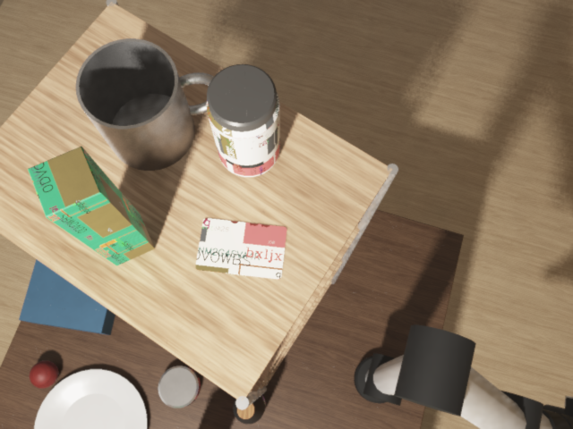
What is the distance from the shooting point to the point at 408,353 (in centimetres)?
61.6

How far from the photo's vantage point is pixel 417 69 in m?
2.107

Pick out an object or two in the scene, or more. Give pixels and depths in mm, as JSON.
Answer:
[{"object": "card", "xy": [241, 248], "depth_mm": 557}, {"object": "box", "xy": [89, 206], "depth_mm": 401}]

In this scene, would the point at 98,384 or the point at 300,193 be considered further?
the point at 98,384

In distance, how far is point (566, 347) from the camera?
5.963ft

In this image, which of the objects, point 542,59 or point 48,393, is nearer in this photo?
point 48,393

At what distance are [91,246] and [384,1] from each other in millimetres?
2006

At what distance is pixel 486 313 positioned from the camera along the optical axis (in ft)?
6.058

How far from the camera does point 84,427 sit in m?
1.164

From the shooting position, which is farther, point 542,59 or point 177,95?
point 542,59

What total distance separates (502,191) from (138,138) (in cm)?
172.2

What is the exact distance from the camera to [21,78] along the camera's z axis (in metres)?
2.079

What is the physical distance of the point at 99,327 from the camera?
1161mm

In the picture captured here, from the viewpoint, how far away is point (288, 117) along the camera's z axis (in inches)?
23.61

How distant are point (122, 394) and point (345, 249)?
666 mm

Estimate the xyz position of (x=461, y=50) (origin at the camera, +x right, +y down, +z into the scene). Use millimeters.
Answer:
(673, -632, 2132)

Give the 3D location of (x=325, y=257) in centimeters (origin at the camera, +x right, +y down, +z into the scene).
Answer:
(3.9, 4.4, 55.6)

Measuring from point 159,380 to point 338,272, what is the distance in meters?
0.442
